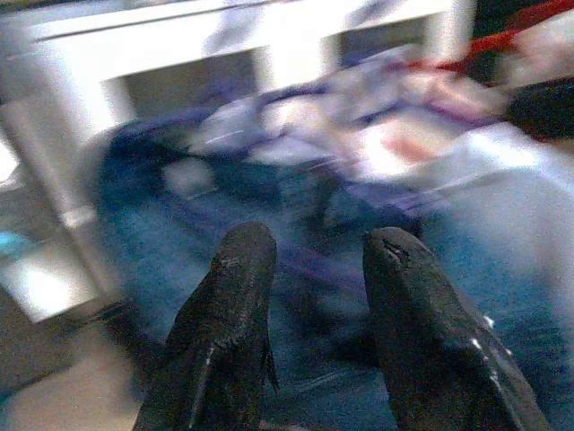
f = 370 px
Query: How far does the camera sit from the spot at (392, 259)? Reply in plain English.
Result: The spot at (392, 259) sits about 7.8 centimetres away.
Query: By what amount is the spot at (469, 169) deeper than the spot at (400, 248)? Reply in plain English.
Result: Around 8.4 centimetres deeper.
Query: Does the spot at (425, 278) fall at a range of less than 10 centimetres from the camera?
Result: Yes.
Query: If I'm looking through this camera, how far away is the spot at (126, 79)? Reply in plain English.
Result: The camera is 54.7 centimetres from the spot at (126, 79).
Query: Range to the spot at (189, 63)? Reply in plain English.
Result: Maybe 56.9 centimetres.
